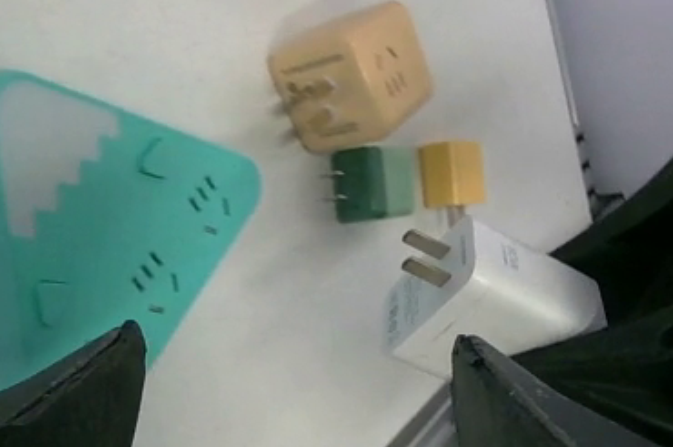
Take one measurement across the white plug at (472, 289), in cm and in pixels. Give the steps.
True size ≈ 6.3 cm
Opposite edges: (385, 318), (558, 262)
Size in pixels = sqrt((558 - 385)^2 + (318 - 262)^2) = 182 px
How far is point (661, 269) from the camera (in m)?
0.25
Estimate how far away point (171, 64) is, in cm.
32.1
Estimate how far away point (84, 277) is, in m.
0.24
